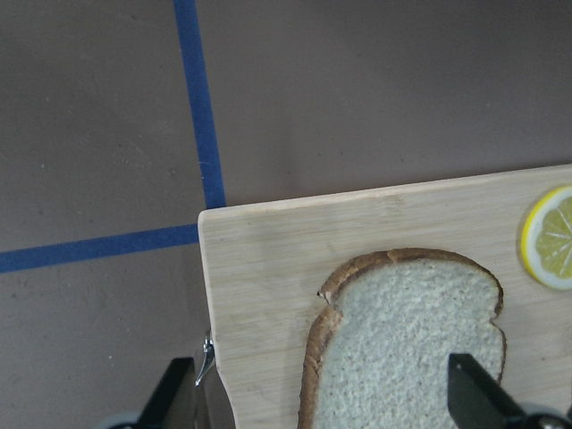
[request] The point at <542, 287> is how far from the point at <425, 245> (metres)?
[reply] 0.077 m
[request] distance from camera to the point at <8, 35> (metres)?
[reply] 0.181 m
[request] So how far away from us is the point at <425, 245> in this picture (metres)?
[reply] 0.215 m
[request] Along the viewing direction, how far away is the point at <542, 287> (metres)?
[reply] 0.231 m
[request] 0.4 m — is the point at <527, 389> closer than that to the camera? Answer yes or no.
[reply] Yes
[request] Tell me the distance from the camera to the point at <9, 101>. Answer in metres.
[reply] 0.185 m
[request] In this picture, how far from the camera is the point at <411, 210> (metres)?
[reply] 0.210 m
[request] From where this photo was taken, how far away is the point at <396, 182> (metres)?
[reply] 0.221 m
